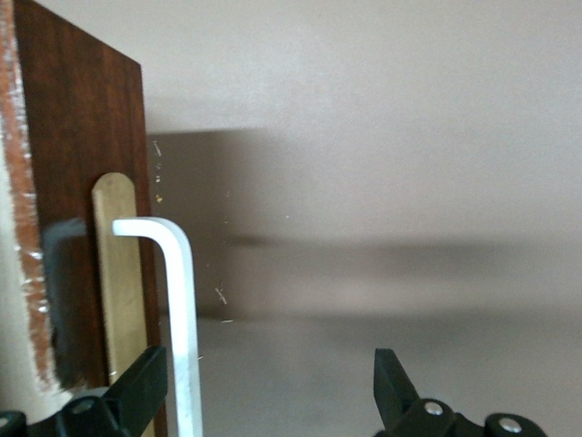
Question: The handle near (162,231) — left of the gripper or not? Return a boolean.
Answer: true

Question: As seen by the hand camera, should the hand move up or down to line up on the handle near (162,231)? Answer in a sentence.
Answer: The gripper should go up.

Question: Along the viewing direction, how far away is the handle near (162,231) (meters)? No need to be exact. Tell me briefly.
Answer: Depth: 0.15 metres.

